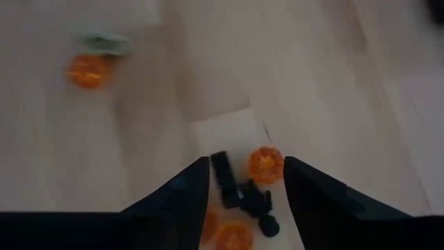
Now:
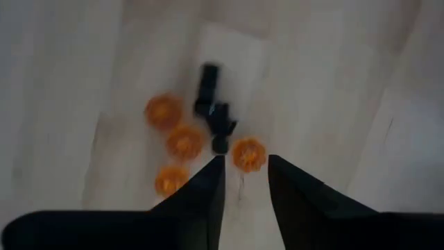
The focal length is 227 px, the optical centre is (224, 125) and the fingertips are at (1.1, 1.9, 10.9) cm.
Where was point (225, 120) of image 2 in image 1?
[257, 194]
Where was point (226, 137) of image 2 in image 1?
[269, 212]
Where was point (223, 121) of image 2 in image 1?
[257, 199]
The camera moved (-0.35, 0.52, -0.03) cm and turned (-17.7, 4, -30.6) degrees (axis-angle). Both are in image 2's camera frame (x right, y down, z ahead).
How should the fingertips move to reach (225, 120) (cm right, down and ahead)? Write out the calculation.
In image 1: (257, 194)
Lens distortion: small
Without the rotation = (257, 194) rotated by (17.7, -4, 30.6) degrees = (221, 128)
Shift in y = 128 - 120 = 8 px, too small to triangulate
Depth ≈ 14.2 cm
Right of the camera = (x - centre x) * depth / focal length = (225 - 224) * 14.2 / 227 = 0.1 cm
Down from the camera = (y - centre y) * depth / focal length = (120 - 125) * 14.2 / 227 = -0.3 cm
Offset = (right, down, depth) - fingertips = (0.1, -0.3, 14.2) - (1.1, 1.9, 10.9) = (-1.0, -2.2, 3.3) cm
Between the fingers? no
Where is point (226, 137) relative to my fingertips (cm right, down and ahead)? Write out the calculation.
In image 1: (269, 212)
Lens distortion: small
Without the rotation = (269, 212) rotated by (17.7, -4, 30.6) degrees = (222, 146)
Shift in y = 146 - 137 = 9 px, too small to triangulate
Depth ≈ 14.6 cm
Right of the camera = (x - centre x) * depth / focal length = (226 - 224) * 14.6 / 227 = 0.1 cm
Down from the camera = (y - centre y) * depth / focal length = (137 - 125) * 14.6 / 227 = 0.8 cm
Offset = (right, down, depth) - fingertips = (0.1, 0.8, 14.6) - (1.1, 1.9, 10.9) = (-1.0, -1.1, 3.7) cm
Between the fingers? no
